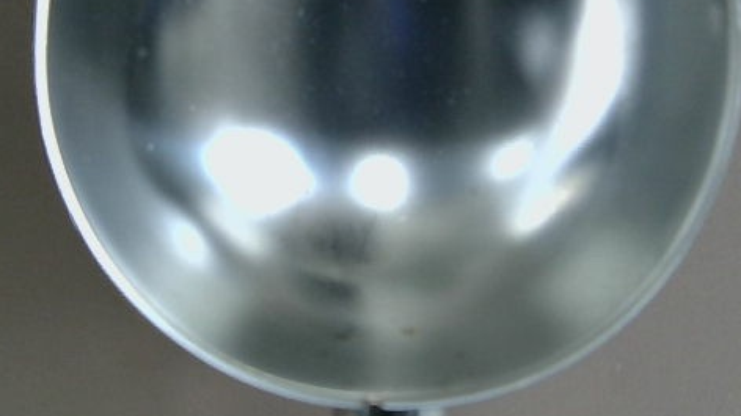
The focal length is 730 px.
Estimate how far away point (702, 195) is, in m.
0.130
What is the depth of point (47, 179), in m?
0.157
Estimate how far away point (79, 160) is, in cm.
12.6
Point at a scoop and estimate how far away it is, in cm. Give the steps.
Pixel: (388, 40)
Opposite edges: (47, 149), (729, 149)
Apparent size = 729 − 47 = 682 px
Physical size ≈ 12.2 cm
Distance from the camera = focal length × physical size / apparent size = 730 × 12.2 / 682 = 13.1 cm
